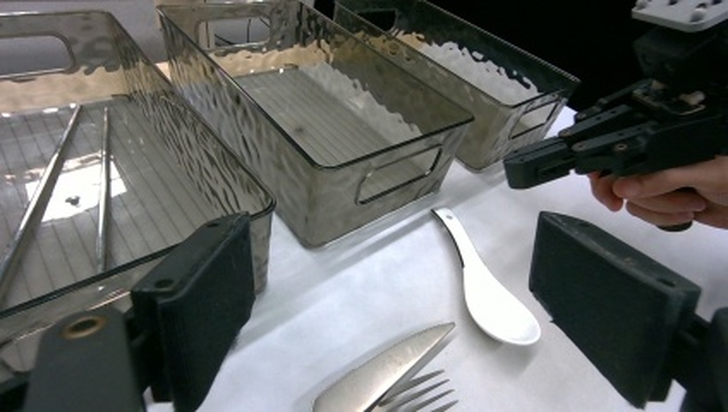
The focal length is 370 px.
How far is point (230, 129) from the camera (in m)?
0.30
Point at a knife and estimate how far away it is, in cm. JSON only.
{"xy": [383, 371], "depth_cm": 21.0}
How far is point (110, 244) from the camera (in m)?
0.23
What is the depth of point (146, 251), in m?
0.24
